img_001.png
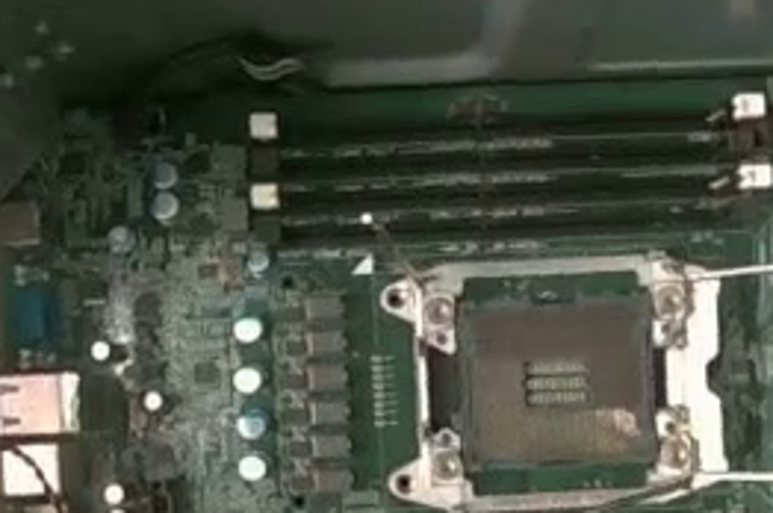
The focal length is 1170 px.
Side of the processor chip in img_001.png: right.
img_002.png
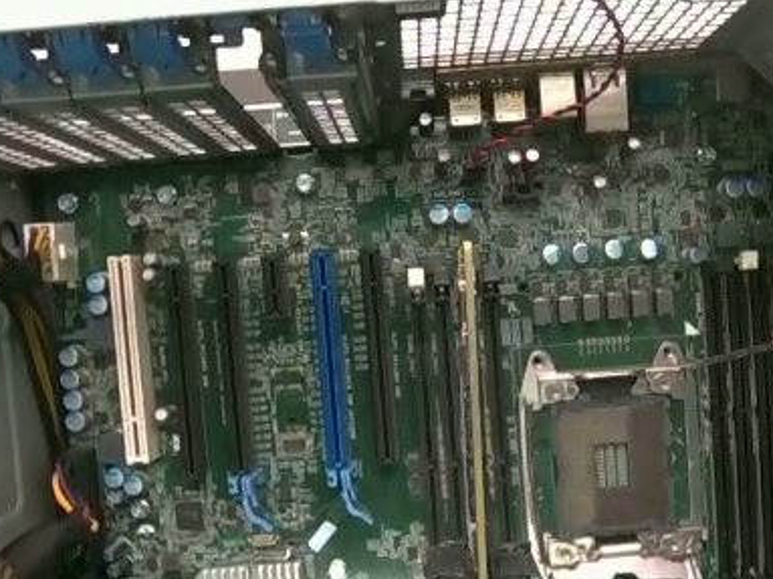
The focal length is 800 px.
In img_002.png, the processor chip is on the right.
